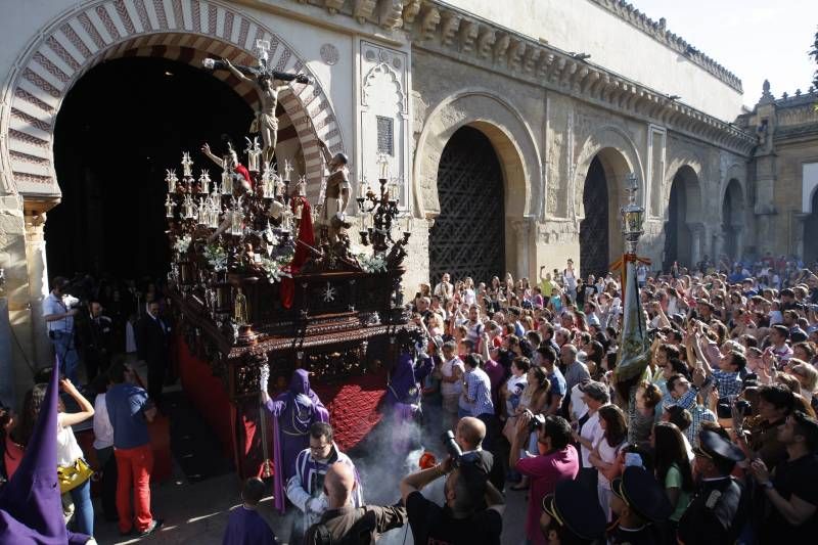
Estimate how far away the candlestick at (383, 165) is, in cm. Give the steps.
Opposite edges: (383, 153), (383, 179)
Actual span ≈ 29.5 cm
Span in pixels = 179 - 153 = 26 px
Focal length ≈ 520 px
Distance from the camera = focal length · actual span / span in pixels = 520 · 29.5 / 26 = 590.0 cm
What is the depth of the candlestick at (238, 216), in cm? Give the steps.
Opposite edges: (240, 196), (239, 235)
Actual span ≈ 37.3 cm
Span in pixels = √((240 - 239)² + (235 - 196)²) = 39 px
Distance from the camera = focal length · actual span / span in pixels = 520 · 37.3 / 39 = 497.3 cm
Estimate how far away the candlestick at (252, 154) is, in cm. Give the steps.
Opposite edges: (257, 136), (257, 173)
Actual span ≈ 39.0 cm
Span in pixels = 173 - 136 = 37 px
Distance from the camera = focal length · actual span / span in pixels = 520 · 39.0 / 37 = 548.1 cm
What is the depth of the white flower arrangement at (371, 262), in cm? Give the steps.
Opposite edges: (358, 262), (385, 262)
Actual span ≈ 31.0 cm
Span in pixels = 385 - 358 = 27 px
Distance from the camera = focal length · actual span / span in pixels = 520 · 31.0 / 27 = 597.0 cm
